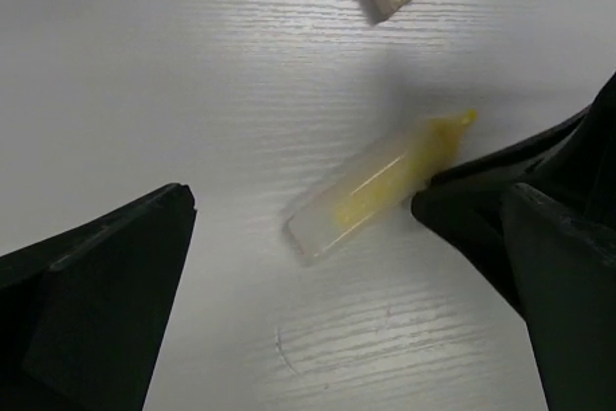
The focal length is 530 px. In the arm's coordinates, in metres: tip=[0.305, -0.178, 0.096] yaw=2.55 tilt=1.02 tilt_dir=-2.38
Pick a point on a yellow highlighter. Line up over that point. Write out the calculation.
Yellow highlighter: pixel (396, 168)
Going straight down, the gripper lands at: (288, 190)
Offset right in the picture ≈ 0.050 m
Offset up in the picture ≈ 0.010 m
Picture right, in the arm's axes = (cos(yaw), sin(yaw)) = (cos(2.55), sin(2.55)) = (-0.830, 0.558)
Picture up, in the arm's axes = (-sin(yaw), cos(yaw)) = (-0.558, -0.830)
Move = offset right · picture right + offset up · picture up = 0.050 · (-0.830, 0.558) + 0.010 · (-0.558, -0.830) = (-0.047, 0.020) m
Target = tip + move = (0.305, -0.178) + (-0.047, 0.020) = (0.258, -0.158) m
Distance to move = √((-0.047)² + 0.020²) = 0.051 m
Lined up before the move (within 0.02 m)? 0.051 ≥ 0.02, so no
